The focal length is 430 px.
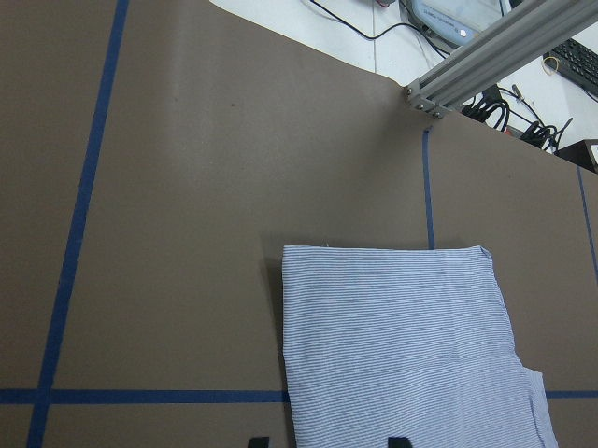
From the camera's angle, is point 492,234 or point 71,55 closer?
point 71,55

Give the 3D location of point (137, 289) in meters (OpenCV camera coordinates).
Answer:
(-0.132, 0.052, 0.356)

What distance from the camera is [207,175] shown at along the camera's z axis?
1.367 ft

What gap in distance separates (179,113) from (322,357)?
0.895 ft

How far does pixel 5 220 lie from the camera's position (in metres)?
0.321

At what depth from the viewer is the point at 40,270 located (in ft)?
1.065

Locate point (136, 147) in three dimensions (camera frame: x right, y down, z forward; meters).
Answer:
(-0.145, -0.071, 0.388)

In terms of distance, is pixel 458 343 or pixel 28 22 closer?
pixel 28 22

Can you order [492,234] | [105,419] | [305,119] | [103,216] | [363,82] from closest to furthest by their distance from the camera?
[105,419] → [103,216] → [305,119] → [363,82] → [492,234]

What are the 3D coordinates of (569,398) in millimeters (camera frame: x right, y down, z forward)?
(380, 242, 609)

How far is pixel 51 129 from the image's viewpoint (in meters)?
0.356

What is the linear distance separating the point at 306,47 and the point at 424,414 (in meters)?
0.445

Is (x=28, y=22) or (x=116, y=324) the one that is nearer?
(x=116, y=324)

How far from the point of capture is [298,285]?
0.431 m

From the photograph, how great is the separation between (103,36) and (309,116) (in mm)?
224

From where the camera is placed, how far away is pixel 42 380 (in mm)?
307

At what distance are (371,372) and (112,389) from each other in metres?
0.246

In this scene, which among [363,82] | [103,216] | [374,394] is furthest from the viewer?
[363,82]

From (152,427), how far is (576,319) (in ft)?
2.098

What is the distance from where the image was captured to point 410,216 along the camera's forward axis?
543 millimetres

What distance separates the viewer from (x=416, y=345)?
486 millimetres

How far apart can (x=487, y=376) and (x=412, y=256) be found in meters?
0.174

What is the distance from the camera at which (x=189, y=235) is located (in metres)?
0.391
